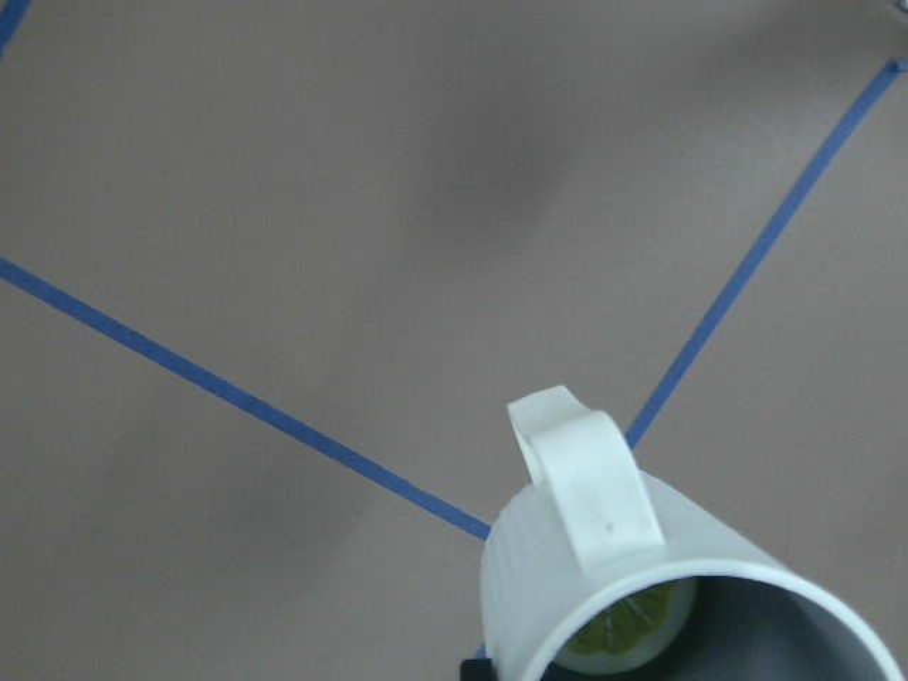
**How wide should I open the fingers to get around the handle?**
About 0.022 m.

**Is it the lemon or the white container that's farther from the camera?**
My answer is the lemon.

